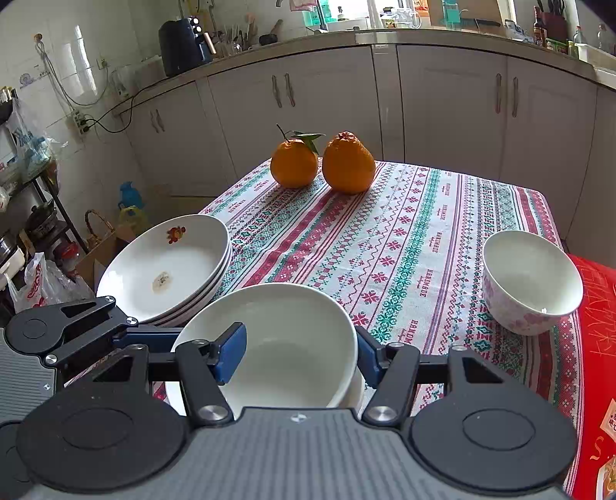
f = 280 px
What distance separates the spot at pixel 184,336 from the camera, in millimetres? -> around 160 mm
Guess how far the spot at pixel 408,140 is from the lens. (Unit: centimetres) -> around 92.6 cm
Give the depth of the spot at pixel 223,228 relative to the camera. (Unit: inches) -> around 12.9 in
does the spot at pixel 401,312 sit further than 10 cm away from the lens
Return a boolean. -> true
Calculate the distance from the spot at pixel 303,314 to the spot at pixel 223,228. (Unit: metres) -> around 0.201 m
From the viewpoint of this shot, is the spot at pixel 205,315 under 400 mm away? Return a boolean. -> true
